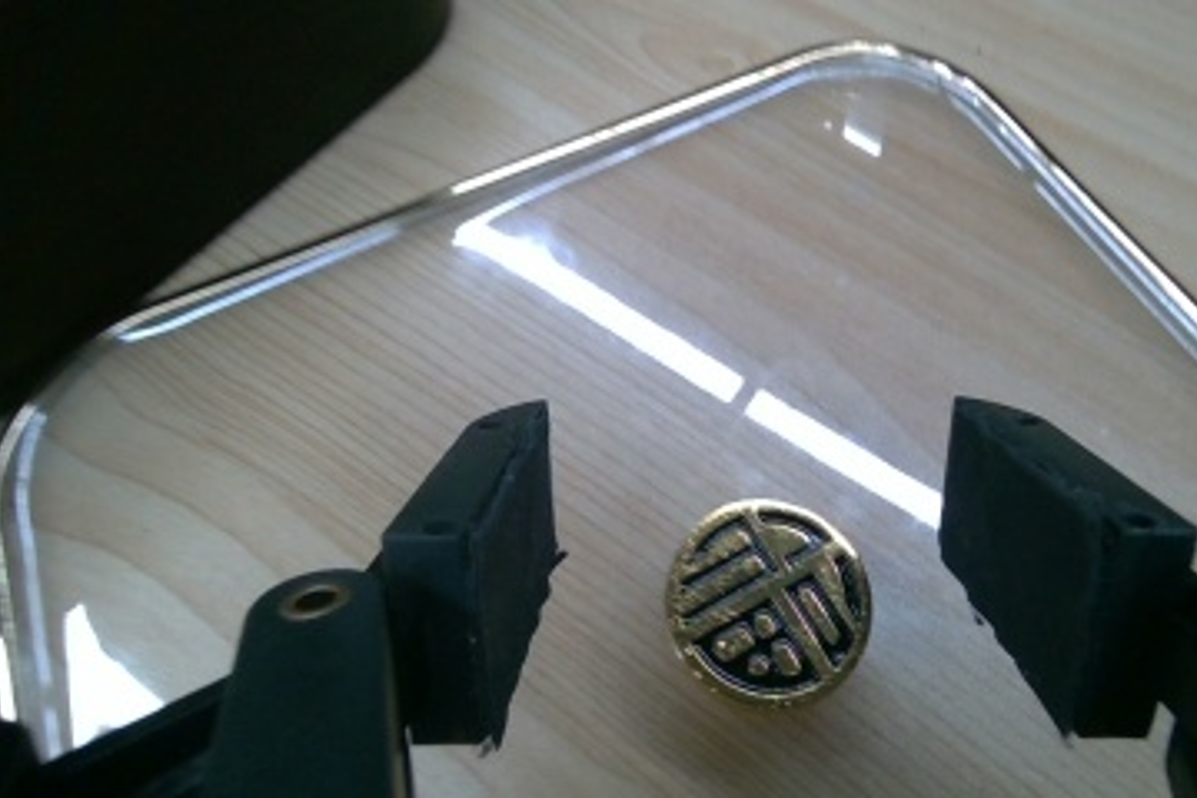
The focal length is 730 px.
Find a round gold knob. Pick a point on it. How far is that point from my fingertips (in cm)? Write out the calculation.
Where the fingertips would meet: pixel (744, 441), depth ~ 11.2 cm
Round gold knob: pixel (769, 603), depth ~ 11.5 cm
Ahead = object depth - fingertip depth = 11.5 - 11.2 = 0.3 cm
Right of the fingertips ~ 0.4 cm
Down from the fingertips ~ 2.6 cm
Straight-line distance = sqrt(ahead**2 + right**2 + down**2) = sqrt(0.3**2 + 0.4**2 + 2.6**2) = 2.6 cm
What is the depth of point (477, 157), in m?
0.19
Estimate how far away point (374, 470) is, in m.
0.15
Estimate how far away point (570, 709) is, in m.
0.13
